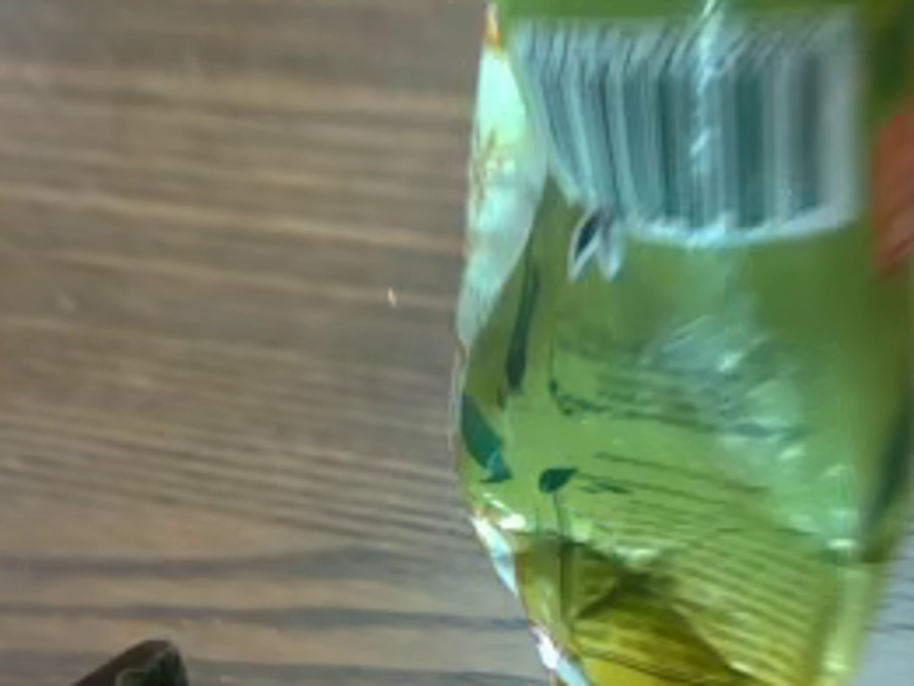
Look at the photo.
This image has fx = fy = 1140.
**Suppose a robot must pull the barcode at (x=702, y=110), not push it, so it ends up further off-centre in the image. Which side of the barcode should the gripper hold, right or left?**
Right.

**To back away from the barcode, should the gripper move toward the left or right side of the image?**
Left.

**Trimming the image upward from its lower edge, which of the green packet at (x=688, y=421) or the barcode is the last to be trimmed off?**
The barcode.

